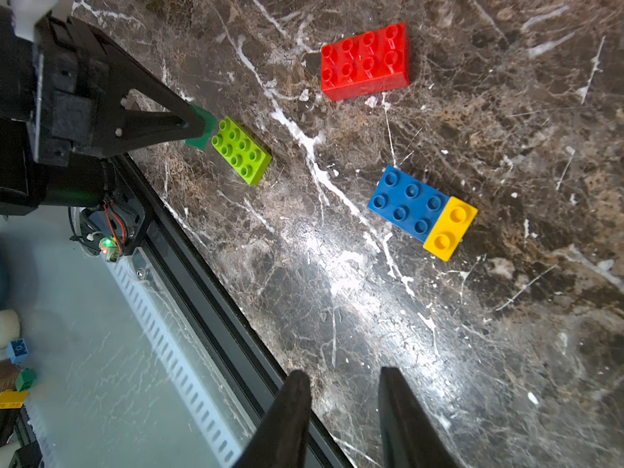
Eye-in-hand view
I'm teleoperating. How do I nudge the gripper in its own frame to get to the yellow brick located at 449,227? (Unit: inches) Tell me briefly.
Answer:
2.3 inches right, 1.0 inches up and 2.8 inches forward from the fingertips.
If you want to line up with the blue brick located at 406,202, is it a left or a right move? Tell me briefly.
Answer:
The blue brick located at 406,202? right.
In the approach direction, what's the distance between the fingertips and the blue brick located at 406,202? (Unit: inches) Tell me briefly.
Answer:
Roughly 4.1 inches ahead of the tips.
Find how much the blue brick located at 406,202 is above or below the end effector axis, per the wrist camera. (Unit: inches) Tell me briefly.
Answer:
It's 1.0 inches up.
